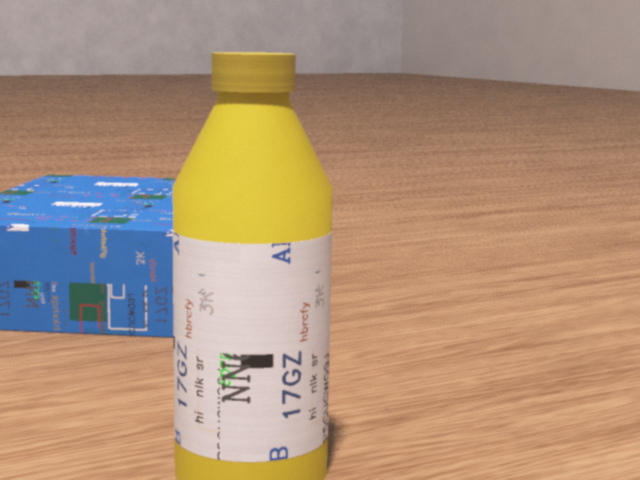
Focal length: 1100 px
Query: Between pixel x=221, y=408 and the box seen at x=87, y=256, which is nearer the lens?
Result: Pixel x=221, y=408.
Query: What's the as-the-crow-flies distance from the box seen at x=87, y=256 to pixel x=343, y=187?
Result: Approximately 605 millimetres.
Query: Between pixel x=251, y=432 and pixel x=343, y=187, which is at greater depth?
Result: Pixel x=343, y=187.
